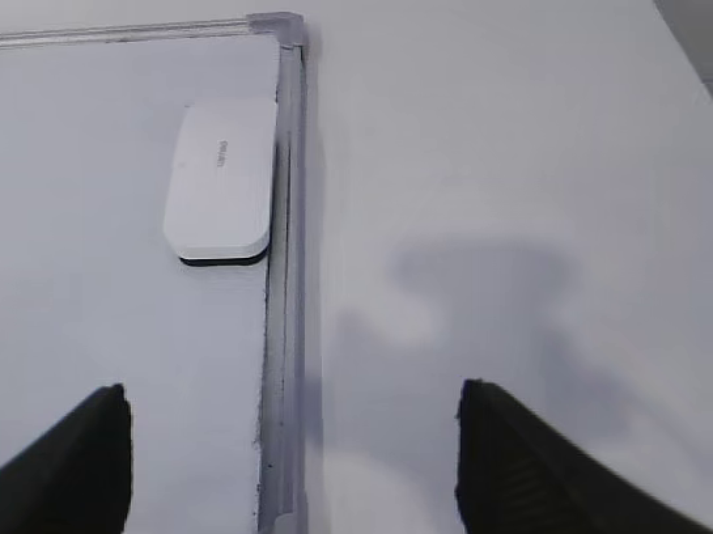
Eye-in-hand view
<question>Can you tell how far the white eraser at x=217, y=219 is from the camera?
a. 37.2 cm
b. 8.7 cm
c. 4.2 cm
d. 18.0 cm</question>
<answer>a</answer>
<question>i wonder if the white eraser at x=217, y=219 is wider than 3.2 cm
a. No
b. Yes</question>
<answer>b</answer>
